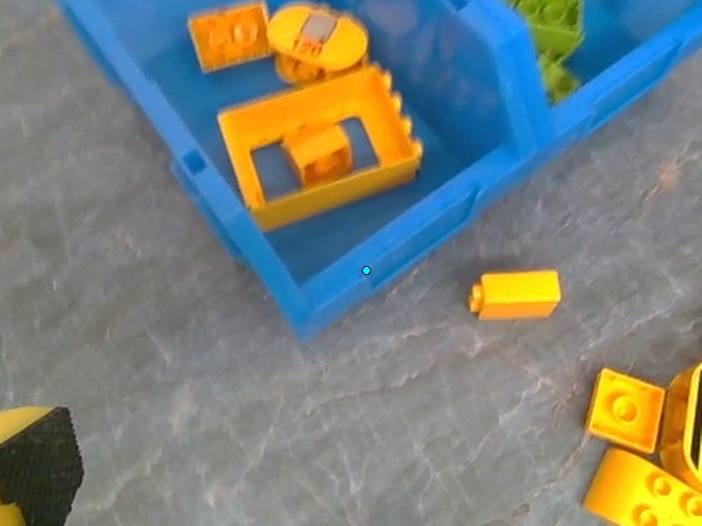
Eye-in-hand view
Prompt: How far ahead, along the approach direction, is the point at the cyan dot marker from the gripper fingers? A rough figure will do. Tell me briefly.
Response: Looks like 0.20 m.

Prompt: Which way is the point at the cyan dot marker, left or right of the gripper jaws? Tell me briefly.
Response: Left, judging by the image.

